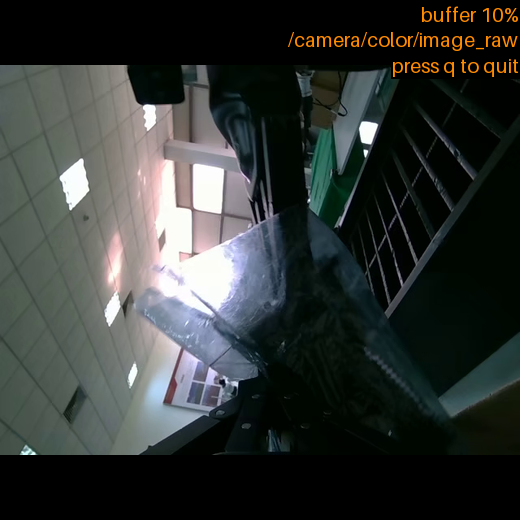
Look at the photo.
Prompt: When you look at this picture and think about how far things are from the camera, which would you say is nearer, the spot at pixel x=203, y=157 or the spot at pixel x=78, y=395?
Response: the spot at pixel x=78, y=395

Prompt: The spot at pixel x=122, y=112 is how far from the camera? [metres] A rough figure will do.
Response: 5.4 meters

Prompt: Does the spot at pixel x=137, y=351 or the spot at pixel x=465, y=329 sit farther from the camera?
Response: the spot at pixel x=137, y=351

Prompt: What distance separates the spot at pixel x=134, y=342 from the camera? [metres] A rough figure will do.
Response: 7.3 meters

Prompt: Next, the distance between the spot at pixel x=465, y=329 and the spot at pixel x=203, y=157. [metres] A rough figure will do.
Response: 7.6 meters

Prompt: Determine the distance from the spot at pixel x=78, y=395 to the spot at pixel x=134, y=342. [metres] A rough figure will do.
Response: 2.0 meters

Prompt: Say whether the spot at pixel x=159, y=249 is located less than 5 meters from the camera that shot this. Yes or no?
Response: no

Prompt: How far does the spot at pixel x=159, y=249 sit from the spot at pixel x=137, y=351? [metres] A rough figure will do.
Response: 2.6 meters

